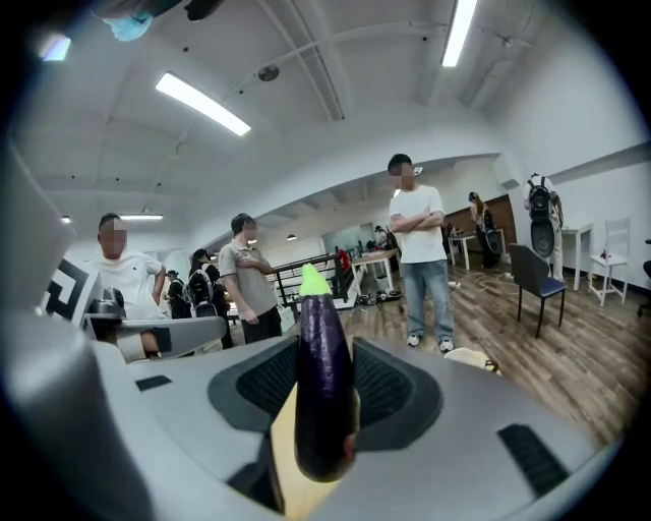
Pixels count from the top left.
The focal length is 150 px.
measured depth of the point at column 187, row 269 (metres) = 4.037
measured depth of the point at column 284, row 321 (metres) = 2.432
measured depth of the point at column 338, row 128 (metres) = 2.380
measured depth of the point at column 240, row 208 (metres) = 3.216
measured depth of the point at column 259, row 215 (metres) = 3.098
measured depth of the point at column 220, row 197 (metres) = 3.340
